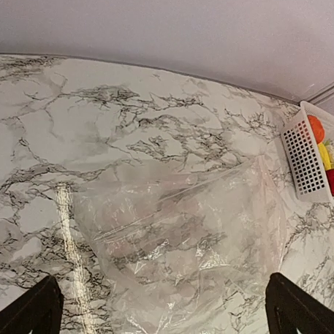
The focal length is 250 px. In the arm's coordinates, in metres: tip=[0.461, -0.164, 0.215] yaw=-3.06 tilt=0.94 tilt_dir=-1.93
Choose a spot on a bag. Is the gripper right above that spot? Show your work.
Bag: at (178, 253)
Spot straight below the gripper: (74, 268)
Error right in the picture ~ 0.146 m
Error up in the picture ~ 0.022 m
Picture right, in the arm's axes = (cos(yaw), sin(yaw)) = (cos(-3.06), sin(-3.06)) = (-0.997, -0.082)
Picture up, in the arm's axes = (-sin(yaw), cos(yaw)) = (0.082, -0.997)
Move = error right * picture right + error up * picture up = 0.146 * (-0.997, -0.082) + 0.022 * (0.082, -0.997) = (-0.144, -0.034) m
New position = tip + move = (0.461, -0.164) + (-0.144, -0.034) = (0.317, -0.198) m
Distance to move = sqrt((-0.144)**2 + (-0.034)**2) = 0.148 m
Lined up (within 0.02 m)? 0.148 >= 0.02, so no
